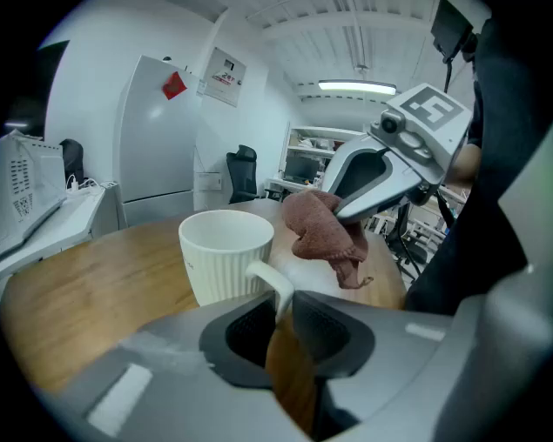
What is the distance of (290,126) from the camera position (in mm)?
2132

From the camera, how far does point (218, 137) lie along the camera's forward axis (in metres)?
1.17

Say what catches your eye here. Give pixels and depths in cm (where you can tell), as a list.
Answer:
- handle [272, 283]
- white cabinet [158, 143]
- cloth [321, 228]: 10.1 cm
- mug [226, 253]

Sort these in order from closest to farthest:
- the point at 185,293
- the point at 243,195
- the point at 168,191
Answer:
1. the point at 185,293
2. the point at 168,191
3. the point at 243,195

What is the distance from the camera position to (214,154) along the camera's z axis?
1214 millimetres

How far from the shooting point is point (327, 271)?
232mm

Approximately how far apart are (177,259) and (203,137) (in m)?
1.31

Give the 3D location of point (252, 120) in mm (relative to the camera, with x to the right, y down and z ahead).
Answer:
(-314, -1280, 1431)

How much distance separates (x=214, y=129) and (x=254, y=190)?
2.737 ft

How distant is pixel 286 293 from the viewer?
0.10m

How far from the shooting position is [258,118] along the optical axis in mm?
1501

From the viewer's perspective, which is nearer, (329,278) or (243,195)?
(329,278)

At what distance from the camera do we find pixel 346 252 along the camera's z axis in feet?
0.31

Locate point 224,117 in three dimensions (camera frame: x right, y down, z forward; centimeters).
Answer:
(-54.3, -107.9, 111.2)

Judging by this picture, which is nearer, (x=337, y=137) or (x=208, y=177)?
(x=208, y=177)

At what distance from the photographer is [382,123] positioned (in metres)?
0.10

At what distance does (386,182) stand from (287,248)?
8.80 inches

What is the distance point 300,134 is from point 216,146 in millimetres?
1877
